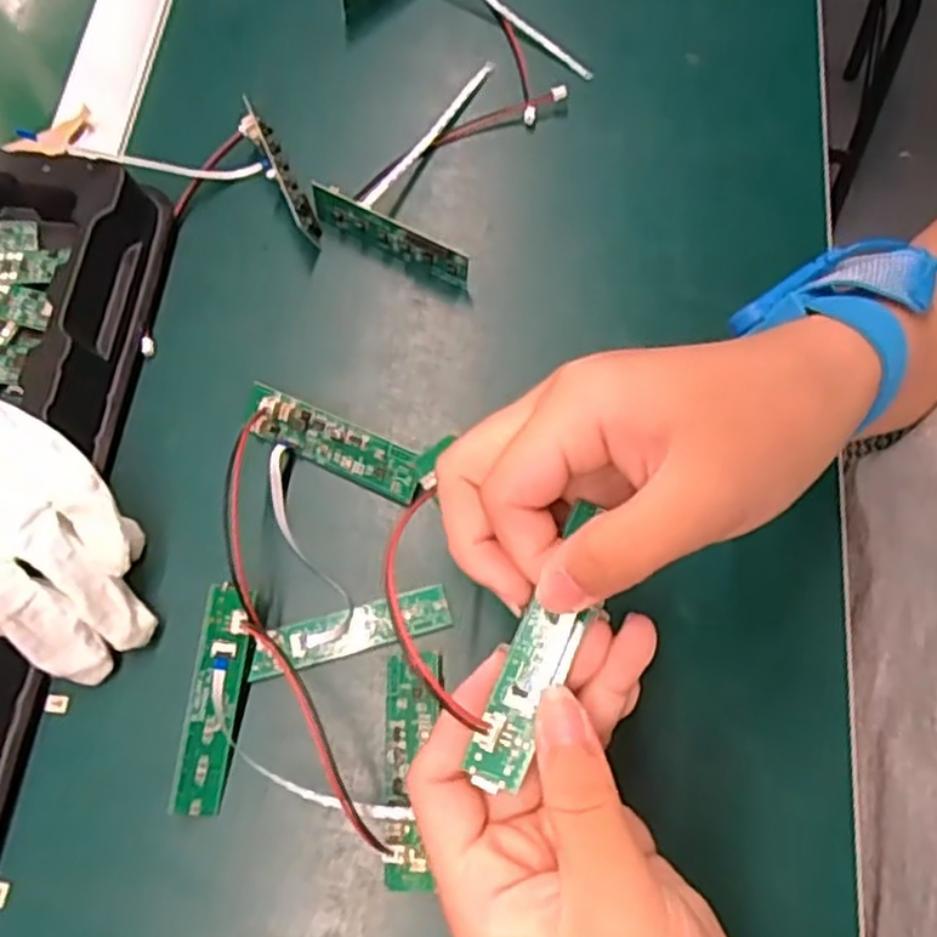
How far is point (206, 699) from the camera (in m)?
0.299
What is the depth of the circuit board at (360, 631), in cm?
32.3
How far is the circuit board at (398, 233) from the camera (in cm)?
37.6
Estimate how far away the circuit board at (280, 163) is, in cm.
39.2
